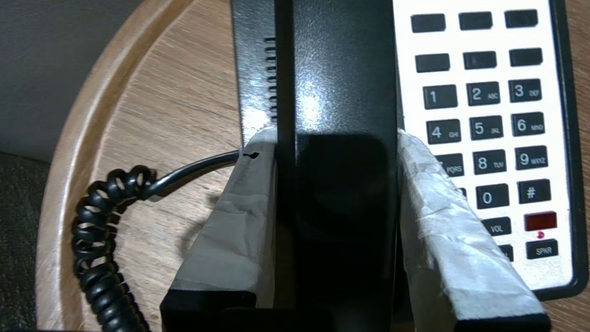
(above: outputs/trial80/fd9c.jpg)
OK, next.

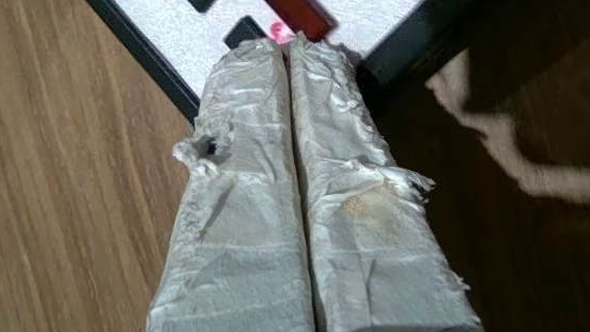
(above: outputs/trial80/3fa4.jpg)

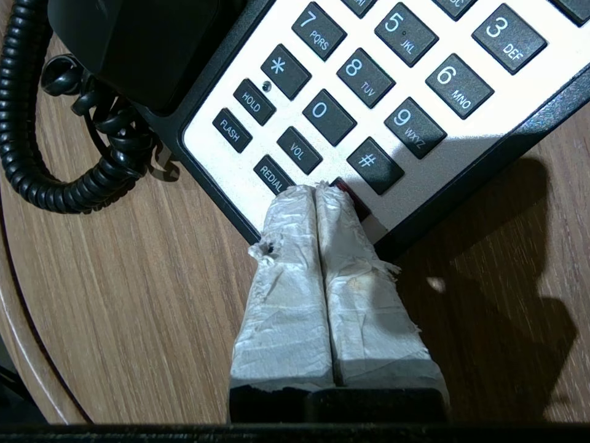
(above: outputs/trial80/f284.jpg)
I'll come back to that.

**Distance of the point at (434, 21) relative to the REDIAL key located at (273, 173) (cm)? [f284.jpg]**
6.5

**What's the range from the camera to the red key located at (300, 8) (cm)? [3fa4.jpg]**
13.3

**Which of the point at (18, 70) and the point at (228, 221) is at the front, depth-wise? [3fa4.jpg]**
point at (228, 221)

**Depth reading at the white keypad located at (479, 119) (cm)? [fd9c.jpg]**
15.7

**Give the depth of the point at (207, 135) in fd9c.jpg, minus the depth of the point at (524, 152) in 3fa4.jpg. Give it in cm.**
2.8

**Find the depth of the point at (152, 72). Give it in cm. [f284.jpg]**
13.3

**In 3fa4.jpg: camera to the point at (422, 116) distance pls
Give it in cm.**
16.1

